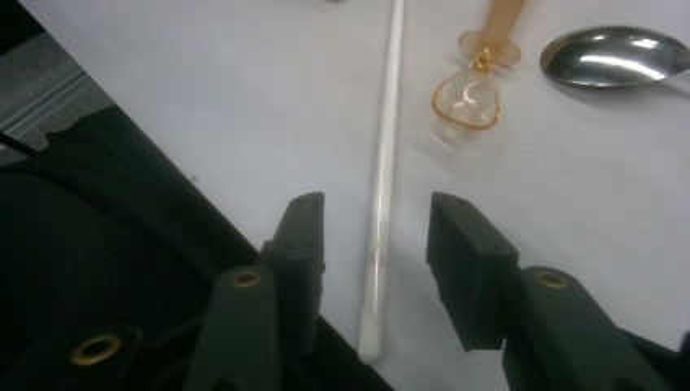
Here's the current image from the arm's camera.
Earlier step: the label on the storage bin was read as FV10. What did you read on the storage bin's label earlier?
The storage bin's label read FV10.

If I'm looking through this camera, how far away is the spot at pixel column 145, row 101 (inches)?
6.9

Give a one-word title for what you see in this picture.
Utensils

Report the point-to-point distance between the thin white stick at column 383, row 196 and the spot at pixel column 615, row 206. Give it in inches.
3.4

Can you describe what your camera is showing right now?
My dark gripper fingers are open on either side of a thin white stick on a pale surface, with a clear amber-rimmed scoop-like item and a shiny metal spoon nearby and dark fabric on the left.

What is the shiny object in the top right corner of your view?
It is a metal spoon.

